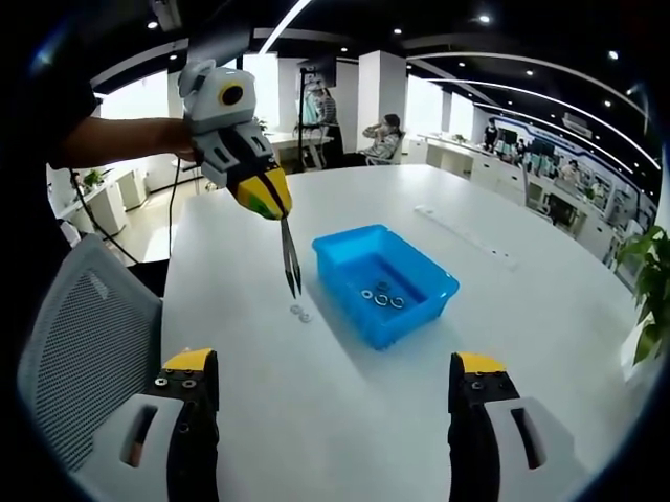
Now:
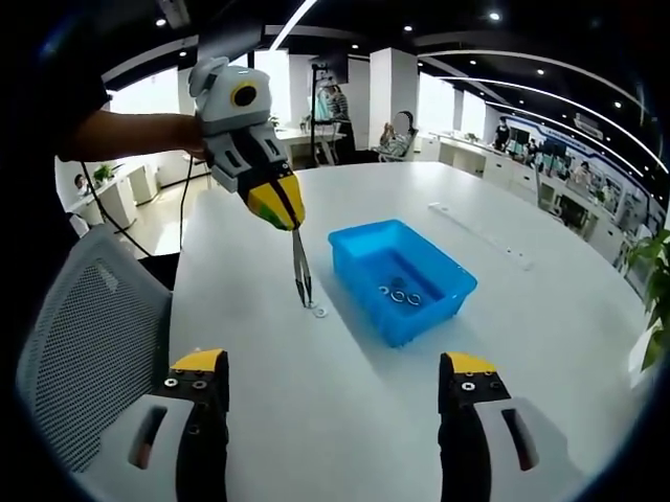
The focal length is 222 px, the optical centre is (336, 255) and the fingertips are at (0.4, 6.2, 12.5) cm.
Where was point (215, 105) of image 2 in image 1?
[203, 104]
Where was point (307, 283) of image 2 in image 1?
[297, 275]
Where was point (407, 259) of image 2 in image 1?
[391, 264]
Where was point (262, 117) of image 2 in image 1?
[248, 116]
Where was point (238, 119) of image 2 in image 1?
[225, 118]
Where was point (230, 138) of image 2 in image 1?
[218, 136]
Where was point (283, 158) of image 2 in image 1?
[269, 153]
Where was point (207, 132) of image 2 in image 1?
[196, 131]
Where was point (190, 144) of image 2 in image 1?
[179, 146]
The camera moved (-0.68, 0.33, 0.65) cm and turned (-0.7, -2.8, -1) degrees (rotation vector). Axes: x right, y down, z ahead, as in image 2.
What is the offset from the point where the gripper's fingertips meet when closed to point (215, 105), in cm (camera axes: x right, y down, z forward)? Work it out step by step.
Same point in image 1: (203, 104)
Lens distortion: too large to triangulate
Depth ≈ 14.2 cm
Right of the camera ≈ -10.9 cm
Down from the camera ≈ -13.5 cm
Offset = (right, down, depth) - fingertips = (-10.9, -13.5, 14.2) - (0.4, 6.2, 12.5) = (-11.3, -19.7, 1.7) cm
Is that point where the fingertips would close? no
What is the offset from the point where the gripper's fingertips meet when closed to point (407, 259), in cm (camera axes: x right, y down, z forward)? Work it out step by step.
Same point in image 1: (391, 264)
Lens distortion: small
Corrected for the turn = (391, 264) rotated by (0.7, 2.8, 1) degrees = (402, 262)
Disparity in x = 402 - 407 = -5 px, too small to triangulate
Depth ≈ 32.2 cm
Right of the camera ≈ 10.8 cm
Down from the camera ≈ 0.6 cm
Offset = (right, down, depth) - fingertips = (10.8, 0.6, 32.2) - (0.4, 6.2, 12.5) = (10.4, -5.6, 19.7) cm
Is that point where the fingertips would close? no
